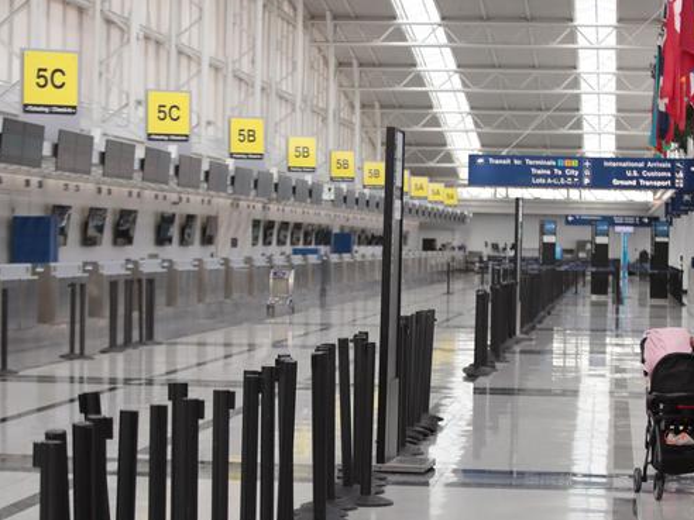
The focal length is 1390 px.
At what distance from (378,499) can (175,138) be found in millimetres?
24276

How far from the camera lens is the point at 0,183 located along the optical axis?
2791 cm

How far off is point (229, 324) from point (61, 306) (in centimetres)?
441

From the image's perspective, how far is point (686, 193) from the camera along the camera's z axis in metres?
42.0

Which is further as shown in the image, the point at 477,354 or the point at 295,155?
the point at 295,155

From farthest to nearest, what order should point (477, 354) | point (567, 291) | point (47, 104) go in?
point (567, 291)
point (47, 104)
point (477, 354)

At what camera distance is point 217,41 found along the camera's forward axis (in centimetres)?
4636

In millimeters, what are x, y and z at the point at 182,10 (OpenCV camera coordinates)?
(-4976, -7557, 42199)

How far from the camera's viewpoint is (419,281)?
54.6 m

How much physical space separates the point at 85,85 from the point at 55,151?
7.99 metres

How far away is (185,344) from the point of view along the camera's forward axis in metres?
21.3

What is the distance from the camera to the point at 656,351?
369 inches

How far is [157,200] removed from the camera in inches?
1503

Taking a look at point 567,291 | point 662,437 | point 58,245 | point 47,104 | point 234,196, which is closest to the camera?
point 662,437

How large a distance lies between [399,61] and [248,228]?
1801cm

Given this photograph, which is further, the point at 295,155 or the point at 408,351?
the point at 295,155

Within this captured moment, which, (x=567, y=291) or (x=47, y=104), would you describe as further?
(x=567, y=291)

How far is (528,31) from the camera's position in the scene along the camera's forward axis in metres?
55.5

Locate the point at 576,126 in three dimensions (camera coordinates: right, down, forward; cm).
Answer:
(1185, -692, 7232)

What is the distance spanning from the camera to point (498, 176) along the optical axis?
30.9 m

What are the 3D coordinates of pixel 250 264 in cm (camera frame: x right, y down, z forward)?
(-245, 11, 3518)

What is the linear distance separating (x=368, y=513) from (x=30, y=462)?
2751 mm

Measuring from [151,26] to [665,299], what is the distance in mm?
18104
